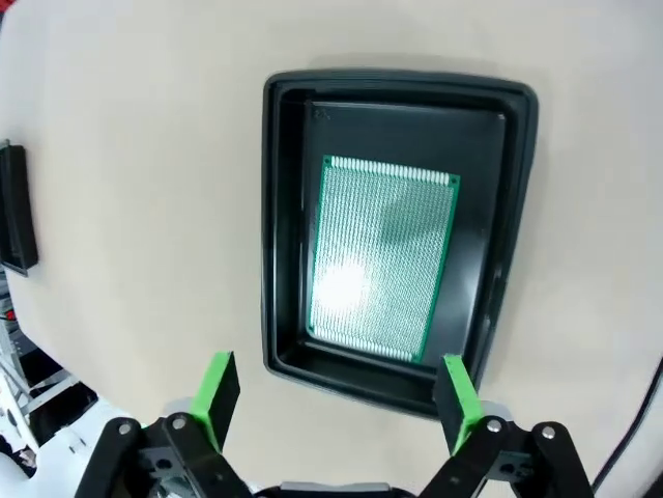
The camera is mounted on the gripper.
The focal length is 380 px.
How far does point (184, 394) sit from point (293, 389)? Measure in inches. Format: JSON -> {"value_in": 5.5}
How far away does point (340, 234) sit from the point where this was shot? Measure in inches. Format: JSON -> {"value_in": 8.9}
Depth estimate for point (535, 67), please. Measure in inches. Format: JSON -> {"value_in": 6.2}
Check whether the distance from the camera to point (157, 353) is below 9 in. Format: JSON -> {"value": false}
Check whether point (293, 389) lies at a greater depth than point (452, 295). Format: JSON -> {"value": true}
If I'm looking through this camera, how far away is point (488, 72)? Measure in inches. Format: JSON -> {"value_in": 6.6}
